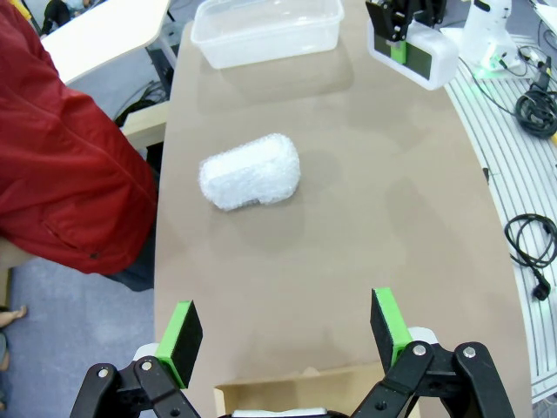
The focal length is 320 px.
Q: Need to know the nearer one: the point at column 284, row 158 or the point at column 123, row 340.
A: The point at column 284, row 158
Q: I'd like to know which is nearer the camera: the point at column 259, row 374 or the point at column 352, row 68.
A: The point at column 259, row 374
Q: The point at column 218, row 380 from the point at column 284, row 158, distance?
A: ~0.350 meters
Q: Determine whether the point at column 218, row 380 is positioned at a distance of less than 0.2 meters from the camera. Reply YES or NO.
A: NO
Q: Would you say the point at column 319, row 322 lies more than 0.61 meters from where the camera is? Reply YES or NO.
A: NO
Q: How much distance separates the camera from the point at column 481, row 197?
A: ~0.467 meters
